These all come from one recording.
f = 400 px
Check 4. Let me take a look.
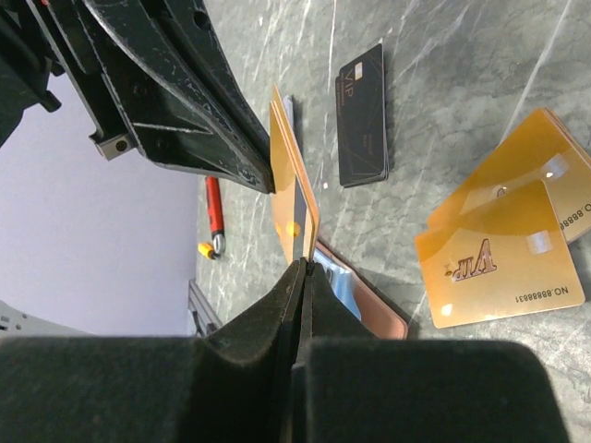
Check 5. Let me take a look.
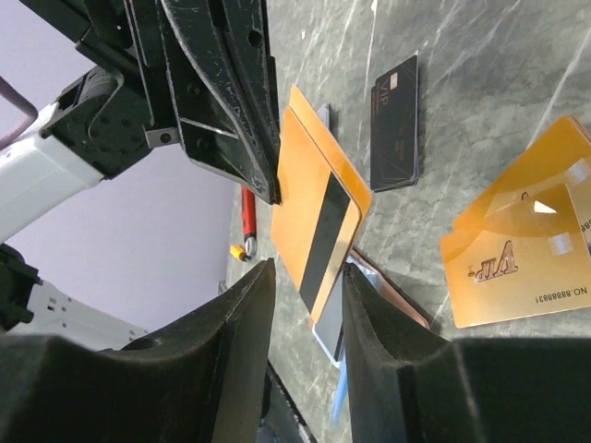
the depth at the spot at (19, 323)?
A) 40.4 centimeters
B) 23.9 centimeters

A

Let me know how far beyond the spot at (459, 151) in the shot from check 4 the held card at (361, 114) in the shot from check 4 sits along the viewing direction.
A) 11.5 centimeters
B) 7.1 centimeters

B

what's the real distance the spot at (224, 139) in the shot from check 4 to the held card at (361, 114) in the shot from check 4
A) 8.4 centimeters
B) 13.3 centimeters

B

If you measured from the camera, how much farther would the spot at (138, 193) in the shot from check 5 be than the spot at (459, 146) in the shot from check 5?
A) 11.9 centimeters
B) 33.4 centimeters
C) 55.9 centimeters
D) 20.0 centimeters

C

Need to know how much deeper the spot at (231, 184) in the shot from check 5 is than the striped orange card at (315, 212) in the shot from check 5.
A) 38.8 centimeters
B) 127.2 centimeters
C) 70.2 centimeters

C

